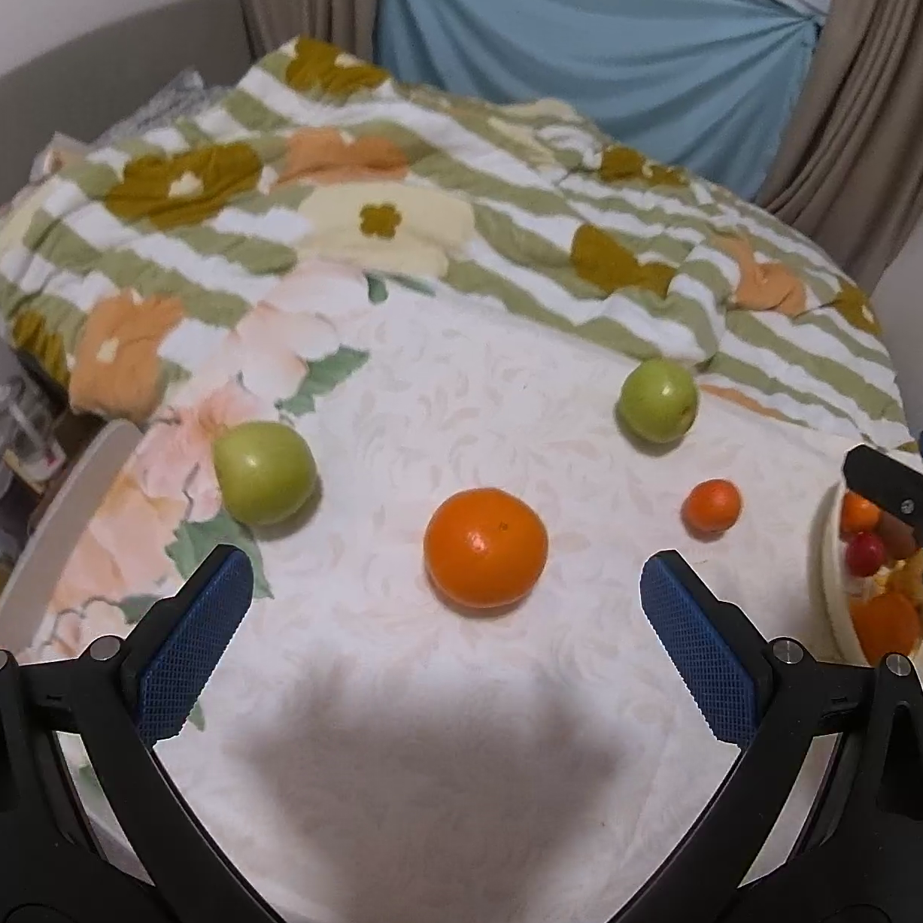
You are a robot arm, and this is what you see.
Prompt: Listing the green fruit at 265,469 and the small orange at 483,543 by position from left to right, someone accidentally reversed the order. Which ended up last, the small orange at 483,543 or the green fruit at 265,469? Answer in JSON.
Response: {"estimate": "the green fruit"}

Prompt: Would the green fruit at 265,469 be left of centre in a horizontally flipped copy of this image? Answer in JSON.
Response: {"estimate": "no"}

